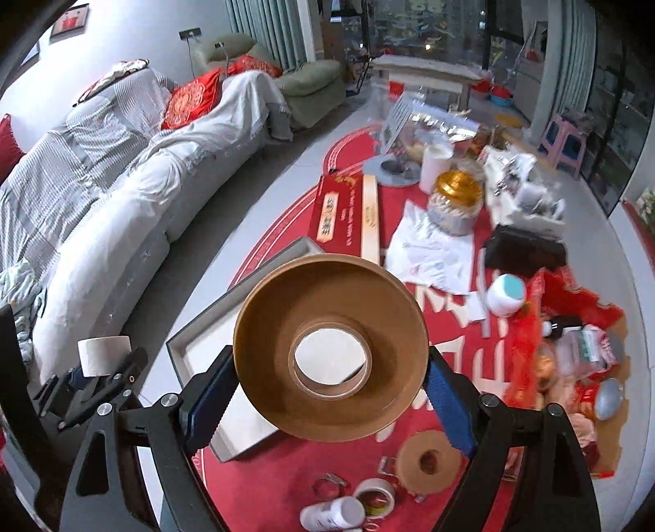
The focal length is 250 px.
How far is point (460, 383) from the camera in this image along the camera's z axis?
7.5cm

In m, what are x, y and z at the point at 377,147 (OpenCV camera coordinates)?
(0.141, -0.394, 0.672)

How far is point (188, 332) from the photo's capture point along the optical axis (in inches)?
13.55

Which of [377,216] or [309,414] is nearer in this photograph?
[309,414]

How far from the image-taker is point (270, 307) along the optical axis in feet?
0.333

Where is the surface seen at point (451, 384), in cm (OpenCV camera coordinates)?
(4.2, 3.6, 7.5)

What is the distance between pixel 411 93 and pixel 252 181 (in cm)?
105.0

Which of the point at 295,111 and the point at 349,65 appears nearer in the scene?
the point at 295,111

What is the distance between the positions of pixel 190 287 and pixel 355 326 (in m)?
1.035

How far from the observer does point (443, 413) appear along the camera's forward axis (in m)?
0.075

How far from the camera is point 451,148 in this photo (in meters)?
0.437

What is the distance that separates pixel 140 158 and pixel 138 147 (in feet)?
0.943

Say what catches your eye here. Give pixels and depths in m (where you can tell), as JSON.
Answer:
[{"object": "white tape roll", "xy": [374, 495], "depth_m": 0.219}, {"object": "wide brown tape roll", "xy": [331, 352], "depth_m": 0.333}, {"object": "white bottle", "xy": [331, 514]}, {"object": "smaller brown tape roll", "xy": [429, 458], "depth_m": 0.228}, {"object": "grey-covered sofa", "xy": [102, 197]}, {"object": "gold-lidded jar", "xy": [454, 201], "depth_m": 0.376}]

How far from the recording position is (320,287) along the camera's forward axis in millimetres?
101

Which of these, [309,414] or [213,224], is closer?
[309,414]

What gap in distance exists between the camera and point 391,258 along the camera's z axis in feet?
1.339

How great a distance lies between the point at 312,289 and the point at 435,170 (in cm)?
46.0

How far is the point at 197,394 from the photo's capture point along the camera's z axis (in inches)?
2.76
